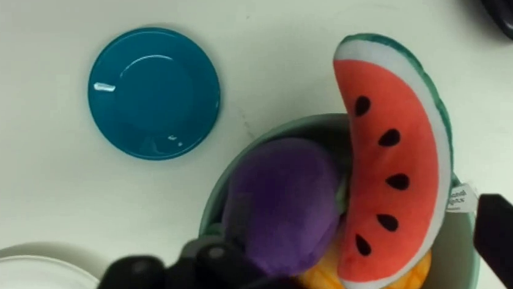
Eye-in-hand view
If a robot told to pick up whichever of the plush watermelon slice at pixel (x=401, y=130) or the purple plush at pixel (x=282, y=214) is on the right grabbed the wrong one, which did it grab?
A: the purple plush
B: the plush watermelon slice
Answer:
A: the purple plush
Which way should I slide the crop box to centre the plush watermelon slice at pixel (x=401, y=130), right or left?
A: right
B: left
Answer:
A: right
